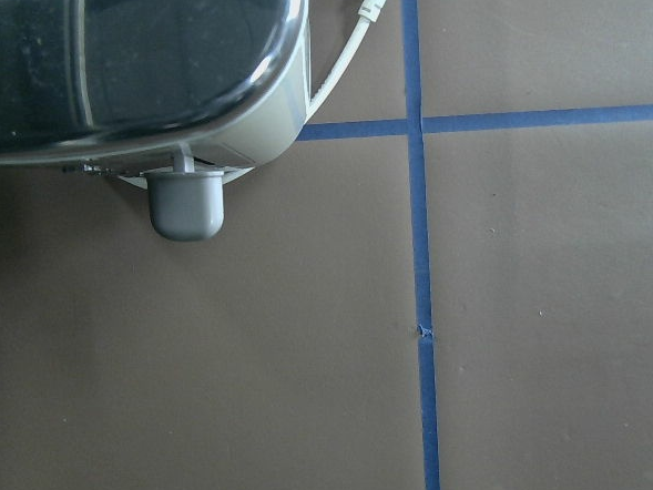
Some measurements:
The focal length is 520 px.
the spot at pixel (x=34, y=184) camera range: 32.5 centimeters
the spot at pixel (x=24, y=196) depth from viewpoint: 32.5 centimeters
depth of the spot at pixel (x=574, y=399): 34.3 centimeters
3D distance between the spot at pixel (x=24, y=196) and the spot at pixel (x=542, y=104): 33.2 centimeters
